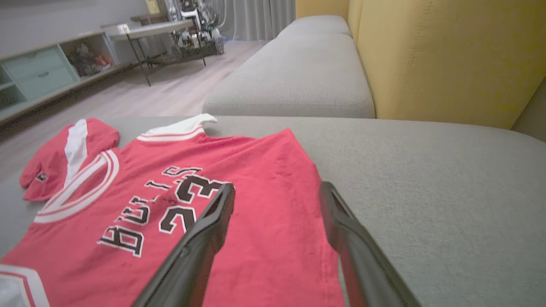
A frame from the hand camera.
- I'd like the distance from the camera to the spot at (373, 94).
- 0.660 meters
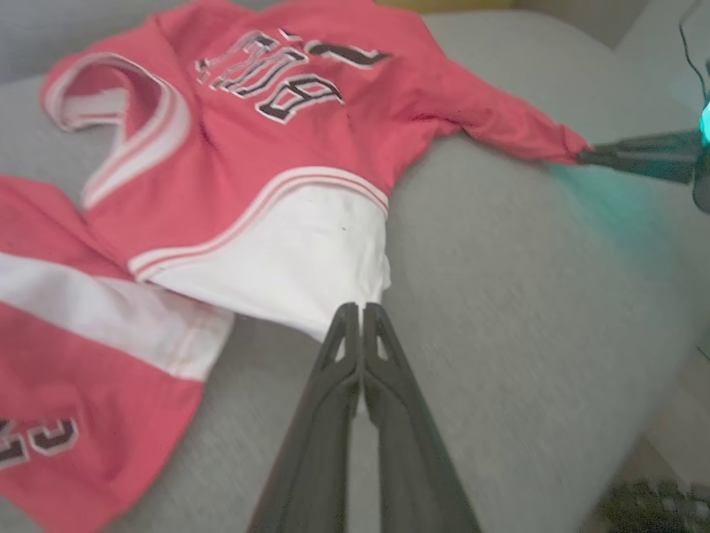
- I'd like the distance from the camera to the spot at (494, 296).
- 0.241 meters
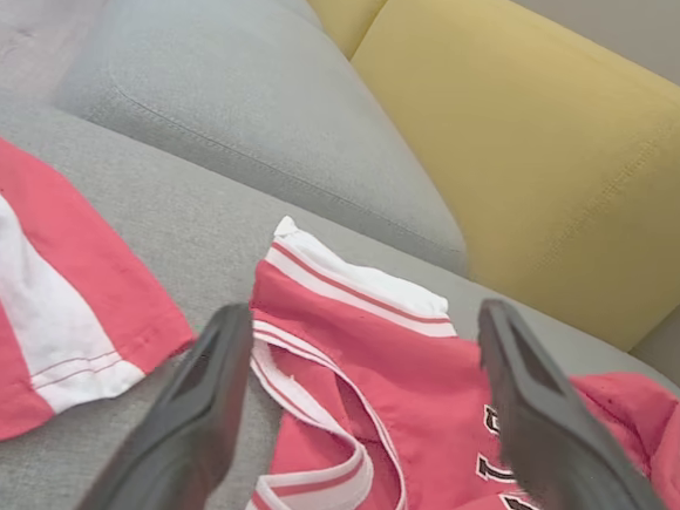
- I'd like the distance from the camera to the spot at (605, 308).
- 0.836 meters
